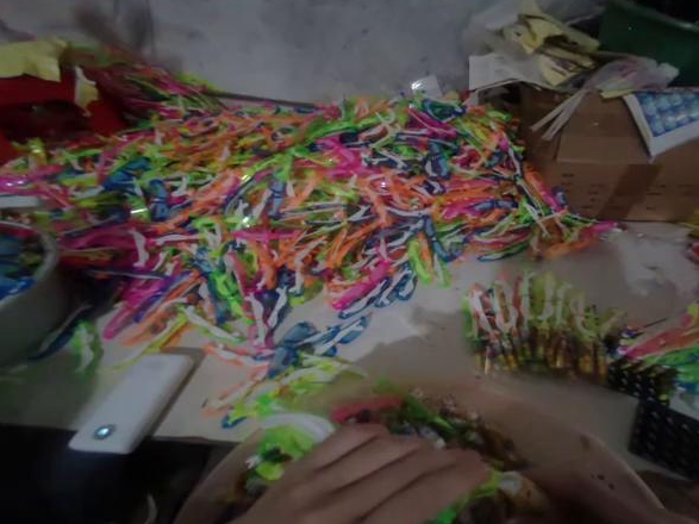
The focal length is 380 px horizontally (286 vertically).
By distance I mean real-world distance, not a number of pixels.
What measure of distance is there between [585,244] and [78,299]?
948 mm

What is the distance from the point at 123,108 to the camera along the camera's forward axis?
1141mm

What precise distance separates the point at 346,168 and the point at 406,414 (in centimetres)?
60.3

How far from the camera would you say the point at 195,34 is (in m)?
1.184

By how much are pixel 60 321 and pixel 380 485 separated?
68.4cm

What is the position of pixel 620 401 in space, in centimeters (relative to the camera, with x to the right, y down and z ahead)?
(36.6, 25.1, 45.4)

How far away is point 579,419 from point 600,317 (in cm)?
23.2

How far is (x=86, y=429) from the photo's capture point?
49.5 centimetres

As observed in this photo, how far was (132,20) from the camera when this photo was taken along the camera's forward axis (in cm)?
119.1

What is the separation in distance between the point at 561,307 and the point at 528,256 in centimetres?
23.9

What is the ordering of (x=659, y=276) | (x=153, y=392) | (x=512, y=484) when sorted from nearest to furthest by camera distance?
(x=512, y=484) → (x=153, y=392) → (x=659, y=276)

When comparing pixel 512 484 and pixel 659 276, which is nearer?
pixel 512 484

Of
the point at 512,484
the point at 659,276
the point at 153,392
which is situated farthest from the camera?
the point at 659,276

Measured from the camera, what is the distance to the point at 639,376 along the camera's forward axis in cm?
47.8

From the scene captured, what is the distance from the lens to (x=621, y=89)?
1.881ft

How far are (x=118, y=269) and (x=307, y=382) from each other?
442mm

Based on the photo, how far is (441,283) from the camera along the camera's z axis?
2.242ft

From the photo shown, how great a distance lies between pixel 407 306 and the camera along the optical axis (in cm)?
63.3

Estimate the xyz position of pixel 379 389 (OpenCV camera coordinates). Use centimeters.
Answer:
(3.2, 16.5, 36.7)

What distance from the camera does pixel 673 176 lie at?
0.664 m

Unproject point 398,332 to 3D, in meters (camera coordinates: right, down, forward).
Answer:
(0.080, 0.147, 0.586)
